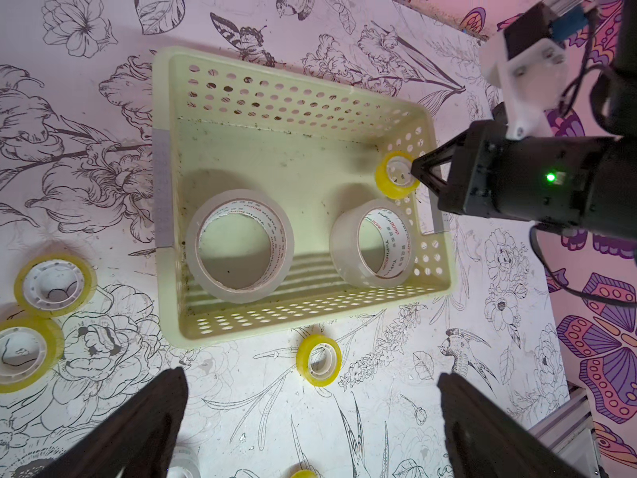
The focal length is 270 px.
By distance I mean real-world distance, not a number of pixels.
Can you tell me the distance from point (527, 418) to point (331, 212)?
19.09 inches

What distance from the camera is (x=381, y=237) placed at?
367mm

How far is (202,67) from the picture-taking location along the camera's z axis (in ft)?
0.720

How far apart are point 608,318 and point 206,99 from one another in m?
0.747

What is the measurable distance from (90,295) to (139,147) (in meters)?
0.133

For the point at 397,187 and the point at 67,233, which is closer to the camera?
the point at 67,233

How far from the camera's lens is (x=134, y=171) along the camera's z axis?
248 mm

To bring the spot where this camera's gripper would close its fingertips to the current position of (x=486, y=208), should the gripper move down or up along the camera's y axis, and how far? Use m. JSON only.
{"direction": "up", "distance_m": 0.071}

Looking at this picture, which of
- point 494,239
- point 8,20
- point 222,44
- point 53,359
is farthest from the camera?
point 494,239

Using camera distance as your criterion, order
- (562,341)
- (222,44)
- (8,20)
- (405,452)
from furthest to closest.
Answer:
(562,341) > (405,452) > (222,44) > (8,20)

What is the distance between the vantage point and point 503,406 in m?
0.447

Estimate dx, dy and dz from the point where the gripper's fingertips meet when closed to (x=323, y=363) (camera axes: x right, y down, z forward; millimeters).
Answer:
(7, 87, 217)

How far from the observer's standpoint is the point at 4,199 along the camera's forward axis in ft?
0.670

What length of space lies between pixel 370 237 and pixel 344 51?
260 millimetres

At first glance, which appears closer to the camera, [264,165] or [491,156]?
[491,156]

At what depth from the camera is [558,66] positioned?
0.196 meters

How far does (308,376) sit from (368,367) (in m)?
0.094

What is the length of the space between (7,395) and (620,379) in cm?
85.8

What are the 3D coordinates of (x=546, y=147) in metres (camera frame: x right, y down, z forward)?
(0.149, -0.057, 0.179)

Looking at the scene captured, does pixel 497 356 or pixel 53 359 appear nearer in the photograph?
pixel 53 359

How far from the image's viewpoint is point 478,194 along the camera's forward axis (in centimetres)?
20.1

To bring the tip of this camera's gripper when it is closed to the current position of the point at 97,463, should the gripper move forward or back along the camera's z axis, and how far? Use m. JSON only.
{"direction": "back", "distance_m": 0.042}

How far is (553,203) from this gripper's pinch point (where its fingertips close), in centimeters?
17.9

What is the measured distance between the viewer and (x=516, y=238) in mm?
535

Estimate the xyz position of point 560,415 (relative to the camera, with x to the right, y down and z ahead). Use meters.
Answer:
(0.446, 0.304, 0.511)

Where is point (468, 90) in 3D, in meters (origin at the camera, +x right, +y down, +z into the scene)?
(0.292, -0.271, 0.525)

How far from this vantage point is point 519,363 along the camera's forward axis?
0.483 m
